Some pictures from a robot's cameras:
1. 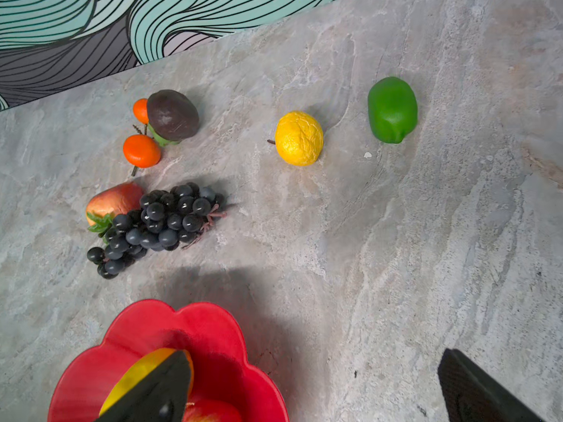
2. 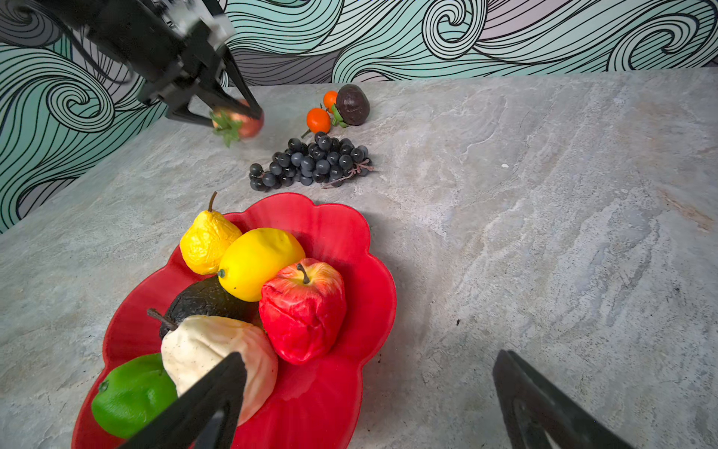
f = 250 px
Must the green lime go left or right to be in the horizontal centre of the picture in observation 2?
right

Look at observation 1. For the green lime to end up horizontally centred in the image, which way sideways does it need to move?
left

